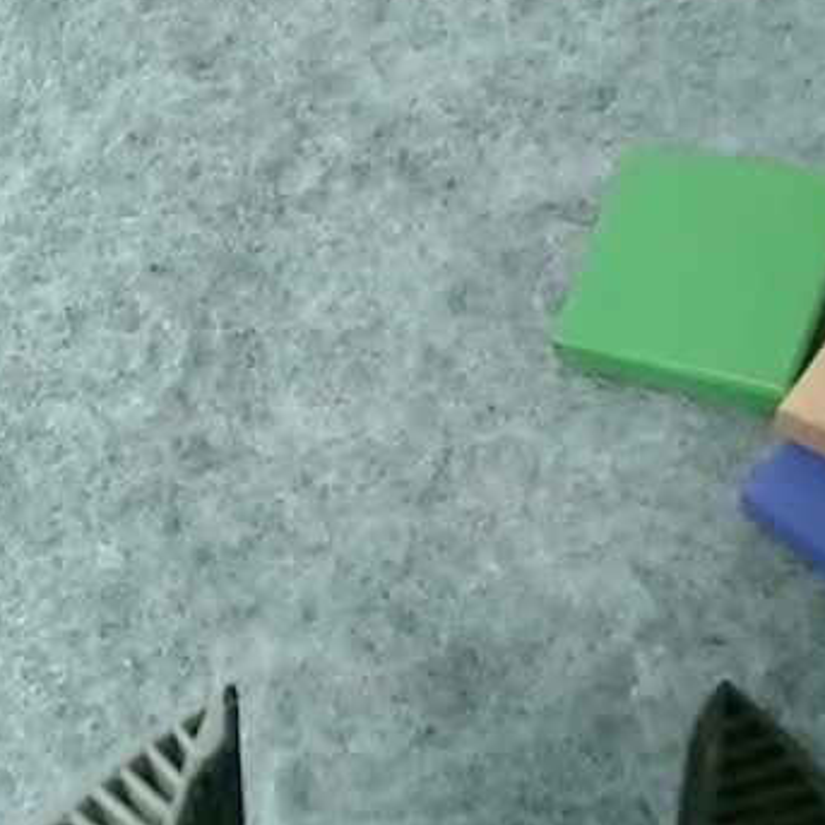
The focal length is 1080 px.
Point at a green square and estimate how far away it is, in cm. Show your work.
Pixel: (701, 287)
Opposite edges: (679, 390), (734, 156)
Span in pixels = √((734 - 679)² + (390 - 156)²) = 240 px
Real span ≈ 3.8 cm
Depth = focal length × real span / span in pixels = 1080 × 3.8 / 240 = 17.1 cm
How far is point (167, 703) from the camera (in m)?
0.17
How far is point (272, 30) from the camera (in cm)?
21.6
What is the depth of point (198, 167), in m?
0.21
